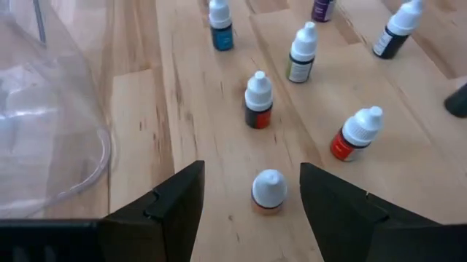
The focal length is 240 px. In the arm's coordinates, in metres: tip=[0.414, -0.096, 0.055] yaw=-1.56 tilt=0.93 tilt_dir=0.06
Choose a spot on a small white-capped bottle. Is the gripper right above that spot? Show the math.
Small white-capped bottle: at (269, 191)
Where the gripper would land: (257, 179)
Offset right in the image: about 0.006 m
Offset up in the image: about -0.005 m
Image right, in the arm's axes = (cos(yaw), sin(yaw)) = (cos(-1.56), sin(-1.56)) = (0.011, -1.000)
Image up, in the arm's axes = (-sin(yaw), cos(yaw)) = (1.000, 0.011)
Move = offset right * image right + offset up * image up = 0.006 * (0.011, -1.000) + (-0.005) * (1.000, 0.011) = (-0.005, -0.006) m
New position = tip + move = (0.414, -0.096) + (-0.005, -0.006) = (0.409, -0.102) m
Length of the move = sqrt((-0.005)^2 + (-0.006)^2) = 0.008 m
Lined up (within 0.02 m)? 0.008 < 0.02, so yes
